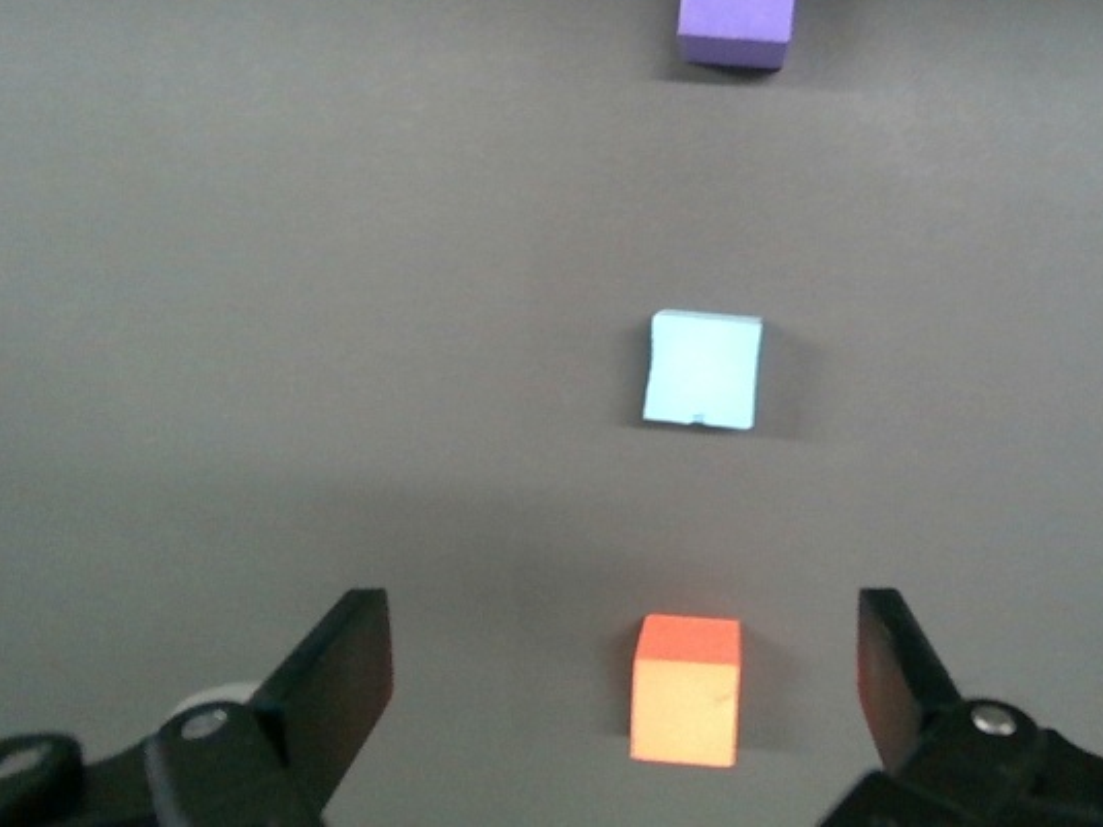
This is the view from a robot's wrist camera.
**how wide the orange block is? Roughly is fine.**
I'd estimate 6 centimetres.

**Guess how far the orange block is from the lens. Roughly is fine.**
Roughly 48 centimetres.

